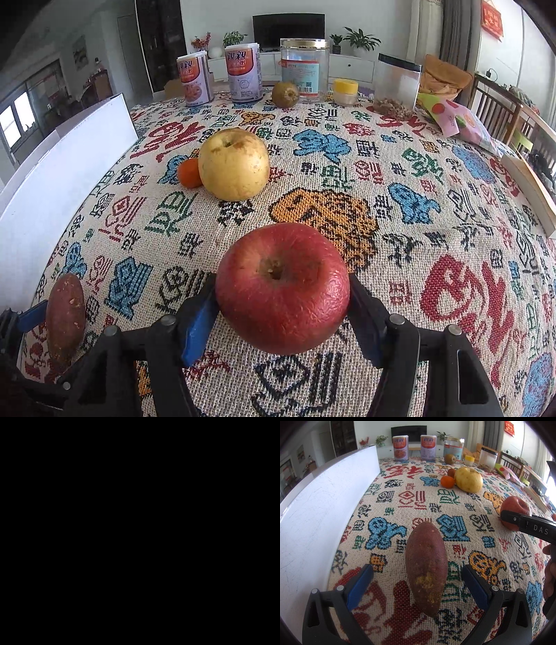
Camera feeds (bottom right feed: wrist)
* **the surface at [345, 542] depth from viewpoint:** 133 millimetres
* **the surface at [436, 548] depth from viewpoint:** 91 millimetres
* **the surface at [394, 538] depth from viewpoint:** 138 millimetres
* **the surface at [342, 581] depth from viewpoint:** 99 millimetres
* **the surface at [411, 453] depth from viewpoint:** 1942 millimetres
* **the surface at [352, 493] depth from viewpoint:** 159 millimetres
